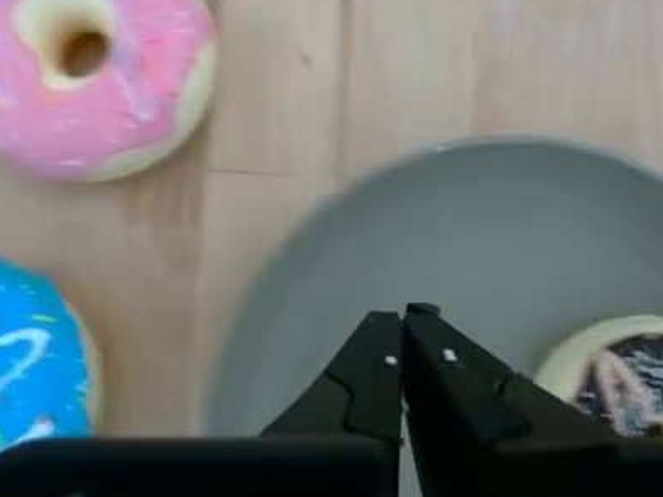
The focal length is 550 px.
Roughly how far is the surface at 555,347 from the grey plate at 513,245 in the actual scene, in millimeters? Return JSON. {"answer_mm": 38}
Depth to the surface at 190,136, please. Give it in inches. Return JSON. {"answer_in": 7.5}
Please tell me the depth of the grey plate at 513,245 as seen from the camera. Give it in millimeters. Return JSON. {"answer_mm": 190}
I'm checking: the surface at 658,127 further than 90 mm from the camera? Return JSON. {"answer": true}
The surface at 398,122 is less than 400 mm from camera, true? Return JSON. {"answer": true}
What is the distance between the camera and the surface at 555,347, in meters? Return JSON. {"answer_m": 0.189}
